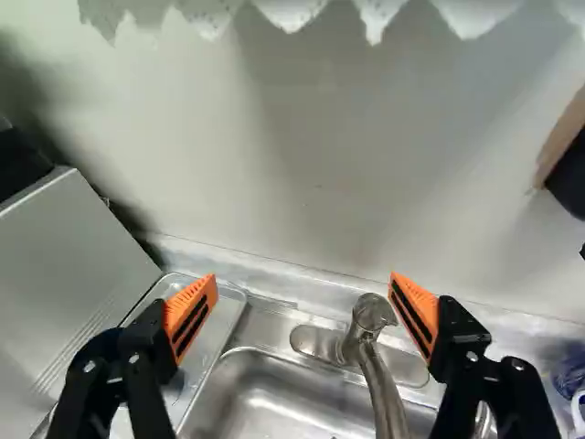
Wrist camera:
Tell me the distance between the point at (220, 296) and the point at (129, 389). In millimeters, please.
460
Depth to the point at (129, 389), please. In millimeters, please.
91
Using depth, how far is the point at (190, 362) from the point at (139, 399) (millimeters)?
418
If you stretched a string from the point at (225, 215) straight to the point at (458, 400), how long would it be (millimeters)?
410
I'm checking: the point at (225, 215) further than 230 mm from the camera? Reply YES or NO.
YES
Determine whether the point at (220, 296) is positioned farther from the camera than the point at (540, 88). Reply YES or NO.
YES
